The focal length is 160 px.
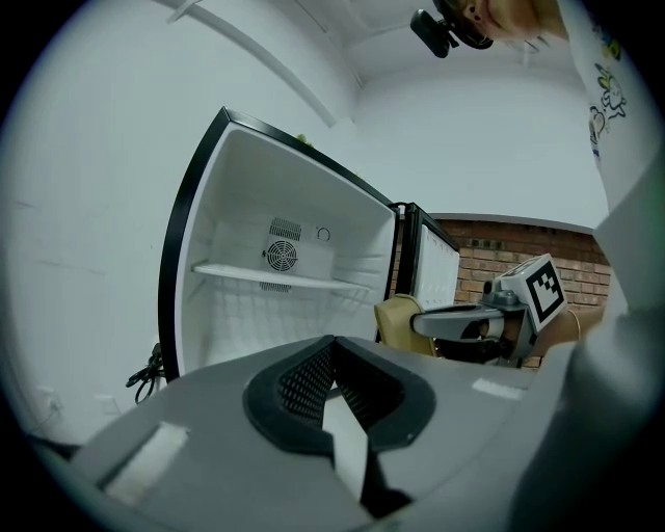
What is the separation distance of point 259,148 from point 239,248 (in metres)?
0.239

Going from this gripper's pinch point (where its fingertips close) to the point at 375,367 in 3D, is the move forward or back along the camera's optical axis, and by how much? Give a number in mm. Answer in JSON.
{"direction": "back", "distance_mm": 47}

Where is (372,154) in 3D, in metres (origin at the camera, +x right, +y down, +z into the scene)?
(0.271, -0.769, 0.963)

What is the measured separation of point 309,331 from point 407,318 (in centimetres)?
36.0

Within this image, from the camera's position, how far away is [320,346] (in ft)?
0.295

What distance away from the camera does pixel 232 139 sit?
0.524 feet

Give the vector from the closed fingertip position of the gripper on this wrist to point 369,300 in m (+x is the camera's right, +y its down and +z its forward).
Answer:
(0.079, 0.040, 0.266)

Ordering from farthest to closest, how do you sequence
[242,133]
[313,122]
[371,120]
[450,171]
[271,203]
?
1. [371,120]
2. [313,122]
3. [450,171]
4. [271,203]
5. [242,133]

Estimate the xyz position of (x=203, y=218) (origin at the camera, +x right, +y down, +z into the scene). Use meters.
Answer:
(-0.177, -0.060, 0.171)

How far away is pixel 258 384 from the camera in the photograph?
4.8cm

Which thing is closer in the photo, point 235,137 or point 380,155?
point 235,137

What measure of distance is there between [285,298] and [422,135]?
1210 millimetres

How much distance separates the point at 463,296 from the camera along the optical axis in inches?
27.90

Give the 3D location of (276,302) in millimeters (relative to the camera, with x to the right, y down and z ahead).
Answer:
(-158, 111, 411)

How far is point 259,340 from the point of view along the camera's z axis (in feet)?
1.245

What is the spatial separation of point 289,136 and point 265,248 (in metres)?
0.268

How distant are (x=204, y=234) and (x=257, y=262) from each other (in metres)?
0.179

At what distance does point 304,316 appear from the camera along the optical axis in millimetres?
461

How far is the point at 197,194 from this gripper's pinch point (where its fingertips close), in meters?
0.213

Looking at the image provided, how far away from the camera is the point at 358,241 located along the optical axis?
438 mm

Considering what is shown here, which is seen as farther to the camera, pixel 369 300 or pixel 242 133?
pixel 369 300

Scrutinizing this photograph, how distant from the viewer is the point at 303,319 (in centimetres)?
45.9

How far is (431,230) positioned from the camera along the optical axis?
39.5cm

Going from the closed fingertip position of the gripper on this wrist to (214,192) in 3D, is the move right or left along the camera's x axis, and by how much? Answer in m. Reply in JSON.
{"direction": "left", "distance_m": 0.188}

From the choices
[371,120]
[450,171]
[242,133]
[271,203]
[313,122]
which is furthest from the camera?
[371,120]

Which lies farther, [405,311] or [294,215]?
[294,215]

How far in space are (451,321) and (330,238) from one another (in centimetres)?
41.6
